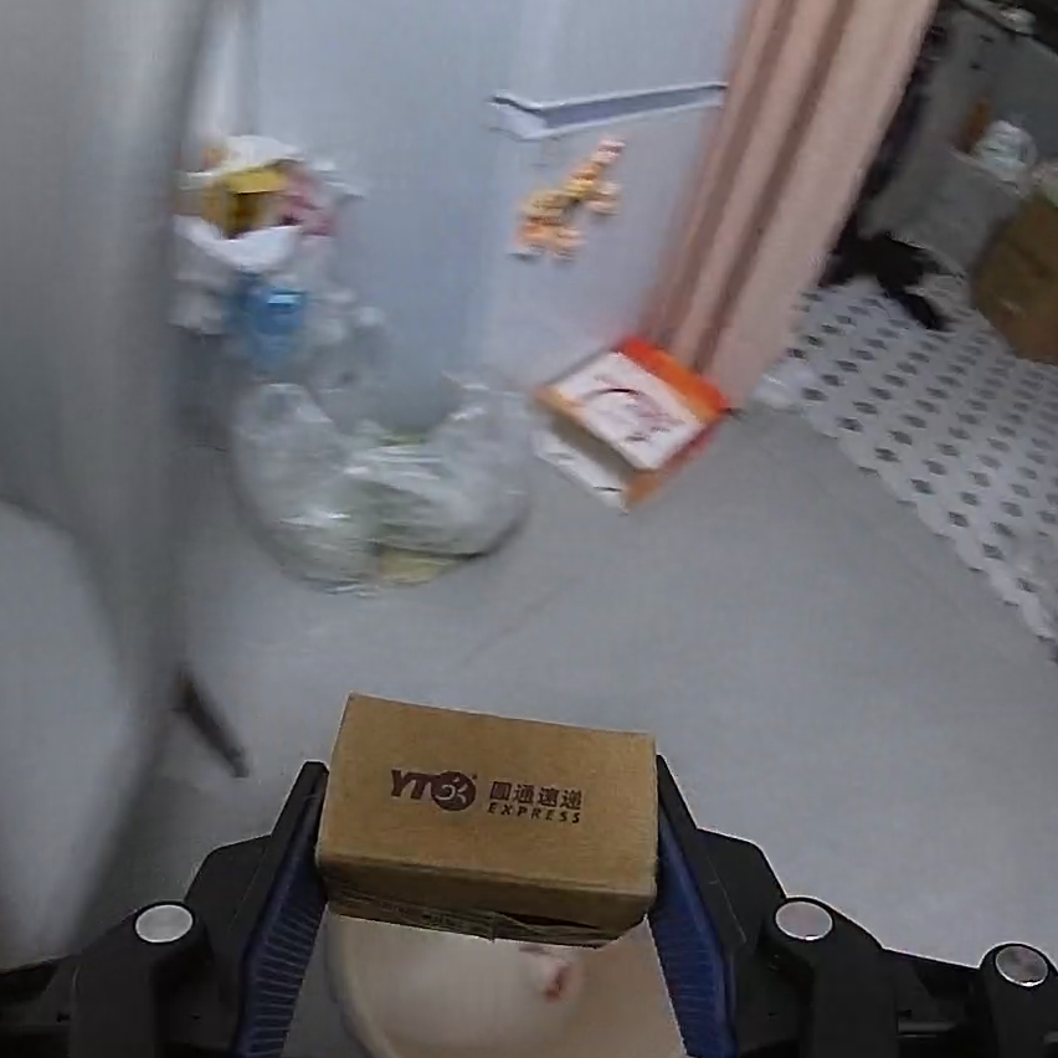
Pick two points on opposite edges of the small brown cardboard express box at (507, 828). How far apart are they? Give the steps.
Physical span ≈ 4.4 cm
Endpoints: (323, 803), (657, 850)
Span in the image = √((657 - 323)² + (850 - 803)²) = 337 px
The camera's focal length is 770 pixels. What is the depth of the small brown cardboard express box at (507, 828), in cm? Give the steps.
Depth = focal length · physical span / span in the image = 770 · 4.4 / 337 = 10.1 cm
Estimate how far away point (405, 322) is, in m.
1.019
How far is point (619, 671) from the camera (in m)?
1.003
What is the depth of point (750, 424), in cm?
134.5
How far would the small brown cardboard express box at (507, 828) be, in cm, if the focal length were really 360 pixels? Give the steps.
Depth = focal length · physical span / span in the image = 360 · 4.4 / 337 = 4.7 cm
